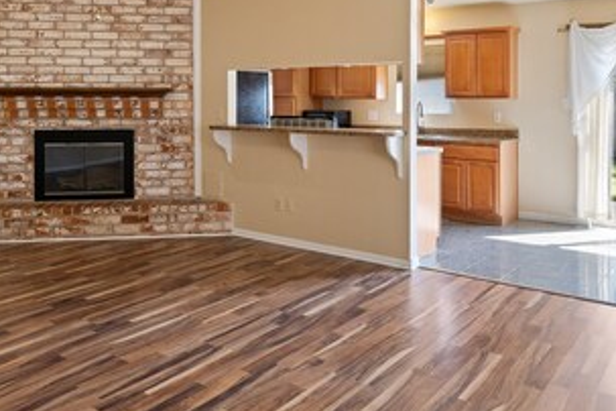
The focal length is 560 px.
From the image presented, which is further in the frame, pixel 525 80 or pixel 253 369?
pixel 525 80

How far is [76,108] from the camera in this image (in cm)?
549

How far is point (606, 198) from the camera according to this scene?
6.12 metres

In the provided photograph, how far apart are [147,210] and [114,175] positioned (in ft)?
1.80

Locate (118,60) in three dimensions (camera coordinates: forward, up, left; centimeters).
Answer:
(552, 148, 189)

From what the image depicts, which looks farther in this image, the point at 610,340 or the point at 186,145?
the point at 186,145

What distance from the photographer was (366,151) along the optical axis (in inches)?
185

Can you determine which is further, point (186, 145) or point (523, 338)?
point (186, 145)

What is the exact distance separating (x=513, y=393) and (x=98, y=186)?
4.39 metres

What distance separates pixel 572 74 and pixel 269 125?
3.37 m

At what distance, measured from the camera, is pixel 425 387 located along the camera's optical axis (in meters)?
2.69

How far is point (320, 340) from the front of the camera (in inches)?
126

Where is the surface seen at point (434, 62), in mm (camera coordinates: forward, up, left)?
(6916, 1843, -1610)

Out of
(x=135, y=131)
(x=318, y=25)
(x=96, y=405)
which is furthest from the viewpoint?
(x=135, y=131)

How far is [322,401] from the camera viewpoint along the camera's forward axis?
2.58 metres

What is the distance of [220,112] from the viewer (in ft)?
18.4

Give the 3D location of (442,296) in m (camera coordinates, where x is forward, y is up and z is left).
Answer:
(3.91, -0.58, -0.91)

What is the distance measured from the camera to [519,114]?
6.50 m

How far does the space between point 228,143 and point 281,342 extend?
2.84 m

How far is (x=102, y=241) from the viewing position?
541cm

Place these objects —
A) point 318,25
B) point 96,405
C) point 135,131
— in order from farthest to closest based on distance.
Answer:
point 135,131
point 318,25
point 96,405

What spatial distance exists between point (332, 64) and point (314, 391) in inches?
114

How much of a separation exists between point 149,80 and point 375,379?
158 inches
